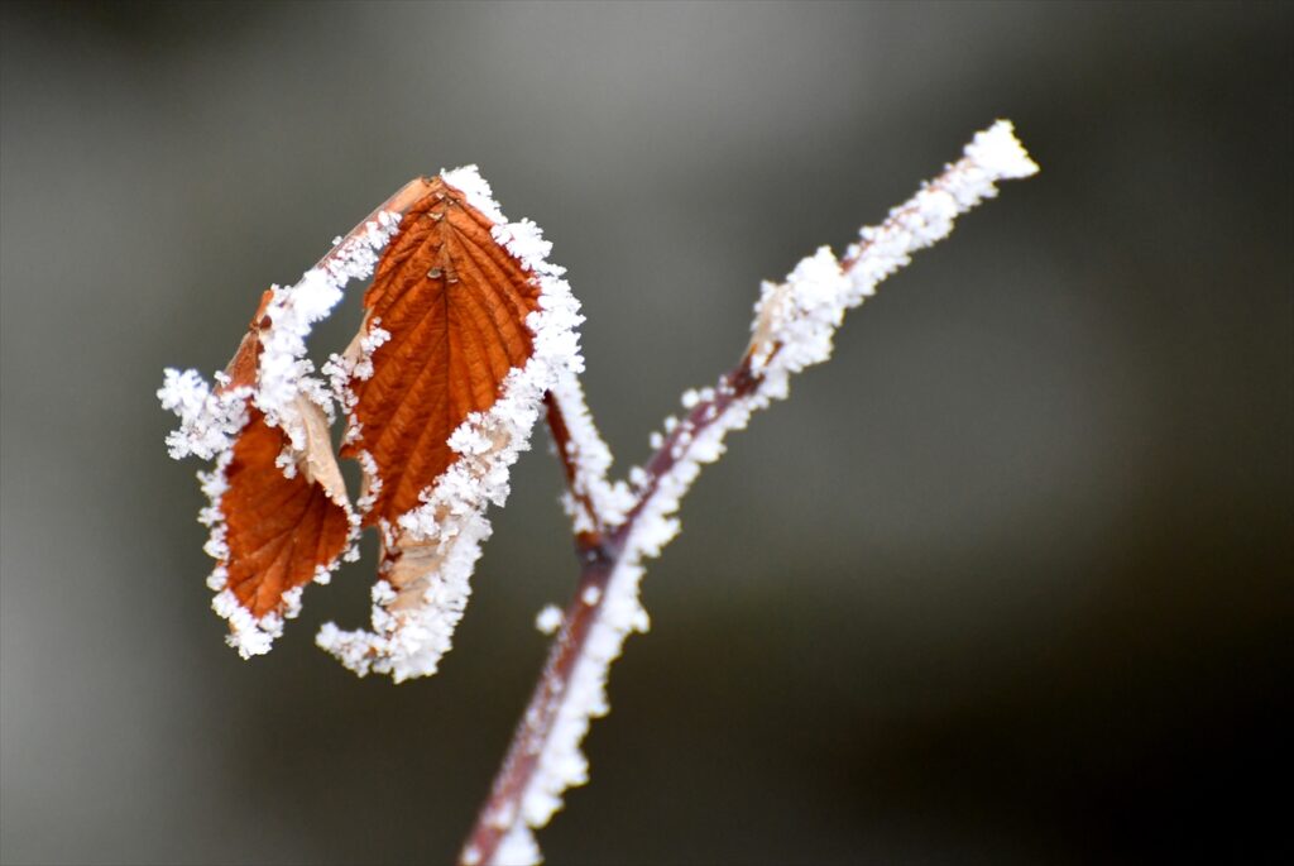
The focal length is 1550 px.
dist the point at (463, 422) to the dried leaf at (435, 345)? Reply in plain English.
It's about 0.8 centimeters.
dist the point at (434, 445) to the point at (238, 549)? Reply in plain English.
It's about 2.2 centimeters.
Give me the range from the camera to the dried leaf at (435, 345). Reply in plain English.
15.1 centimeters from the camera.
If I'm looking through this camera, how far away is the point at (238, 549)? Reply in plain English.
It's 15.4 centimeters away.
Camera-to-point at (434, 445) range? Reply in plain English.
15.2 centimeters.
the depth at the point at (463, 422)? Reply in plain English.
15.1 centimeters or so.
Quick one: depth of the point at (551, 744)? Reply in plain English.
The point at (551, 744) sits about 15.4 centimeters away.
